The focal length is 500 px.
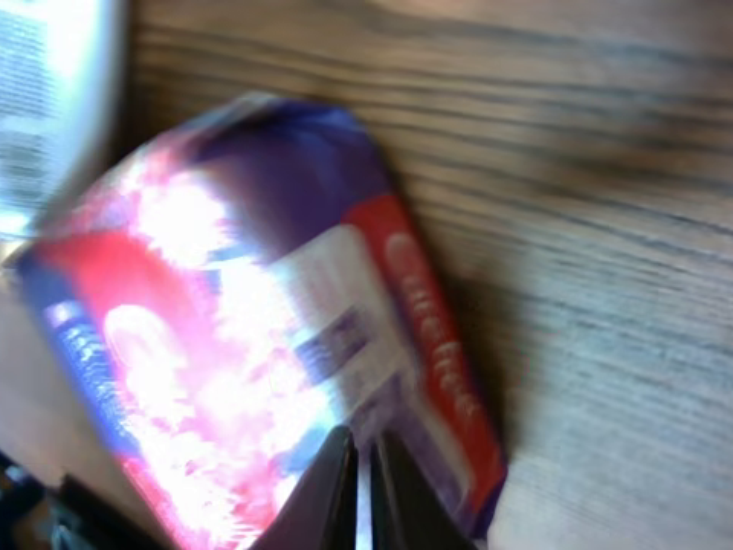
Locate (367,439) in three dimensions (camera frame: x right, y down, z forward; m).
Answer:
(0.000, 0.033, 0.100)

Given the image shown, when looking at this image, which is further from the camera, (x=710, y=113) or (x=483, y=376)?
(x=483, y=376)

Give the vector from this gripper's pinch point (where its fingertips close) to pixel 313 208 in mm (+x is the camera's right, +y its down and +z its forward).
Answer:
(-9, -48, 5)

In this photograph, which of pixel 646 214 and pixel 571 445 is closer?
pixel 646 214

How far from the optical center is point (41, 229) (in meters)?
0.16

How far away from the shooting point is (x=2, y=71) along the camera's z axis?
0.445ft

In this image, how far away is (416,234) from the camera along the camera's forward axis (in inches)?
5.05

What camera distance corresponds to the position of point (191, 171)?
8.6 centimetres

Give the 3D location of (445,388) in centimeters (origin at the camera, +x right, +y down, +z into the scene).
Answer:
(1.9, 2.8, 12.2)

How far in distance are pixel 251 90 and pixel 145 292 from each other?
0.218 feet

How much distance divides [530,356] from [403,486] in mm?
73

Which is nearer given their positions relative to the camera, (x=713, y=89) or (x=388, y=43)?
(x=713, y=89)

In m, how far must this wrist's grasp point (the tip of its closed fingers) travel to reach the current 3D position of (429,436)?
0.03

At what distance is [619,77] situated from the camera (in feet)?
0.31

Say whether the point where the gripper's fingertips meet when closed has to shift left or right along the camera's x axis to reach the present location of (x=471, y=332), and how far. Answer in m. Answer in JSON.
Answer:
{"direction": "right", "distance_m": 0.030}

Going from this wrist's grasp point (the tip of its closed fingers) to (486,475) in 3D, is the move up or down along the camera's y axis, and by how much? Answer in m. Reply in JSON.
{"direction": "down", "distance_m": 0.018}

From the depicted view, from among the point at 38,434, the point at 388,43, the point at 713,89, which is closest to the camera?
the point at 713,89

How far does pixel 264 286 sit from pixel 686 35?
0.284ft

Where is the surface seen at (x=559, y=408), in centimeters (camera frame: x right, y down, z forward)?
(5.2, 3.6, 13.3)

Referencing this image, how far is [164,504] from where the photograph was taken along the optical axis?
0.14 m

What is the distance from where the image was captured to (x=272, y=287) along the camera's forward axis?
90mm

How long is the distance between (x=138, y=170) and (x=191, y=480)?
7.9cm

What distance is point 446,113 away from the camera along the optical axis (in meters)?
0.11

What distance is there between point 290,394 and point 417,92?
0.07 meters

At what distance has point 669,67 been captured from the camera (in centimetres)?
9.0

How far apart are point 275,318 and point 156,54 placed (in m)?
0.11

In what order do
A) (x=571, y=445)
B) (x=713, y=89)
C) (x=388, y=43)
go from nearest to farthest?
(x=713, y=89)
(x=388, y=43)
(x=571, y=445)
